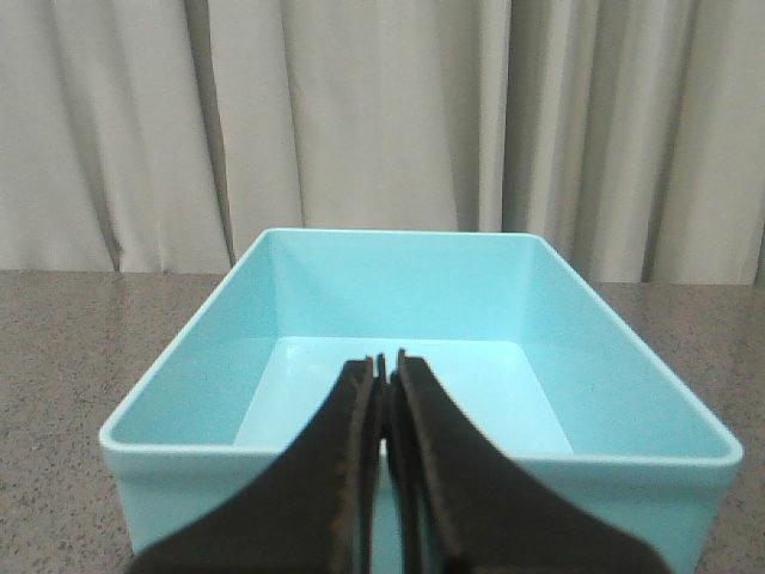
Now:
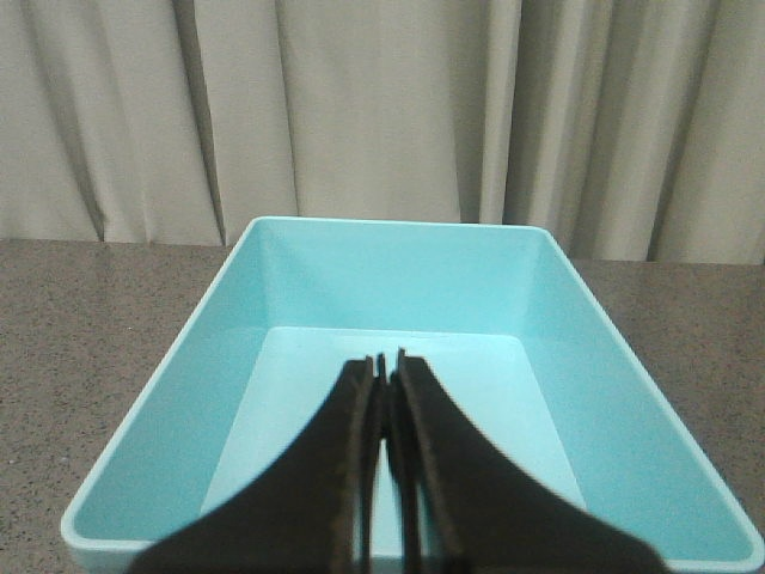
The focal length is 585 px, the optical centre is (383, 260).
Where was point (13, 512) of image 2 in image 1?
[36, 489]
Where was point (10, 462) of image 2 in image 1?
[32, 448]
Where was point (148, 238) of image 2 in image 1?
[162, 268]
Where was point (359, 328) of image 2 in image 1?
[364, 337]
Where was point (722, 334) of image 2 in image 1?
[716, 340]
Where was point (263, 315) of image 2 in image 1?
[273, 322]
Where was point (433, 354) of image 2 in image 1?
[434, 357]
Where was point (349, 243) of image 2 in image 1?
[355, 253]
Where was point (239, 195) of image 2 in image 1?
[249, 224]
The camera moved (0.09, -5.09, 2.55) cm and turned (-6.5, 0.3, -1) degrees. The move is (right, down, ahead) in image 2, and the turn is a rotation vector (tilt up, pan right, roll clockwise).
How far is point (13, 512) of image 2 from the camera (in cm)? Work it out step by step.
Same point in image 1: (36, 489)
Lens distortion: small
Corrected for the turn = (36, 489) rotated by (6.5, -0.3, 1) degrees = (41, 410)
Shift in y = 410 - 512 = -102 px
Pixels from centre = 410 - 260 = 150 px
Depth = (focal length * move down - pixels from centre * move ahead) / shift = (585 * (-5.09) - 150 * 2.55) / (-102) = (-2977.65 - 382.5) / (-102) = -3360.15 / (-102) = 32.9 cm
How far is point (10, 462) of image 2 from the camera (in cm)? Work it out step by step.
Same point in image 1: (32, 448)
Lens distortion: small
Corrected for the turn = (32, 448) rotated by (6.5, -0.3, 1) degrees = (35, 372)
Shift in y = 372 - 462 = -90 px
Pixels from centre = 372 - 260 = 112 px
Depth = (focal length * move down - pixels from centre * move ahead) / shift = (585 * (-5.09) - 112 * 2.55) / (-90) = (-2977.65 - 285.6) / (-90) = -3263.25 / (-90) = 36.3 cm
